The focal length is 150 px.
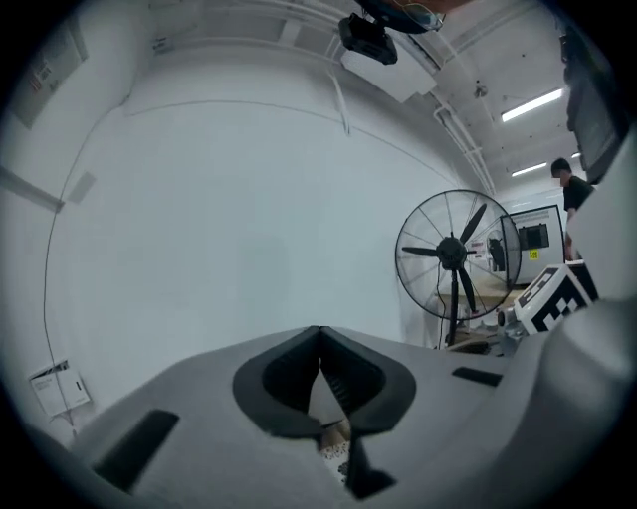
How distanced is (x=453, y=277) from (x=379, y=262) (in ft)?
1.515

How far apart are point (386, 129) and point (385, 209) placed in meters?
1.109

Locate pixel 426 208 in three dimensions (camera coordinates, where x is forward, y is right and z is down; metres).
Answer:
(0.892, 0.744, -0.311)

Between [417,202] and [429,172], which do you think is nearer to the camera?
[417,202]

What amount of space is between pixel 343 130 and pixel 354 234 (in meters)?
0.894

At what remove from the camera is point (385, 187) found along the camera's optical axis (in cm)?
112.6

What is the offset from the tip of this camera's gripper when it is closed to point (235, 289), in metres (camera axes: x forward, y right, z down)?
(0.507, -0.386, 0.114)

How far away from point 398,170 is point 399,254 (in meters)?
0.873

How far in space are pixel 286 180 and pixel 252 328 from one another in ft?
2.567

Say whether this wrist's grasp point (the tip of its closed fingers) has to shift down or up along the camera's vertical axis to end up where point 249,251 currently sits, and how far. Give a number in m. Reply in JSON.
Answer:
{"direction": "up", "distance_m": 0.062}

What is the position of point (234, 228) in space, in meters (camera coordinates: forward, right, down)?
(0.644, -0.397, -0.116)

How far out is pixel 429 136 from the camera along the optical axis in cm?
201.9

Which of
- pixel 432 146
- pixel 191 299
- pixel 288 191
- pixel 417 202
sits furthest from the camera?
pixel 432 146

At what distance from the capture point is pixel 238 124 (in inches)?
26.90

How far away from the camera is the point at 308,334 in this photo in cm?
9.5

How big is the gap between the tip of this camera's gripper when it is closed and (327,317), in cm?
73.6

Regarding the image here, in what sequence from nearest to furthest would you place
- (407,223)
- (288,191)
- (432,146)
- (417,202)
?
(288,191)
(407,223)
(417,202)
(432,146)

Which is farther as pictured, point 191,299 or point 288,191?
point 288,191

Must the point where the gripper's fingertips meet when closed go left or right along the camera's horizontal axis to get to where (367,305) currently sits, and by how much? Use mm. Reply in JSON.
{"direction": "right", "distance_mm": 300}

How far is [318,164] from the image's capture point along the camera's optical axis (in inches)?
34.65

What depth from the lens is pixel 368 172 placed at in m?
1.065

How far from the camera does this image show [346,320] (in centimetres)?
82.4

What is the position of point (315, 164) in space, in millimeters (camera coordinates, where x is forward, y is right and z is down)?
(867, -26, -559)

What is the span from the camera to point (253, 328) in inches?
24.49

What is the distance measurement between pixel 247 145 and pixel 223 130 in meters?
0.192

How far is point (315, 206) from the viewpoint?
833 millimetres
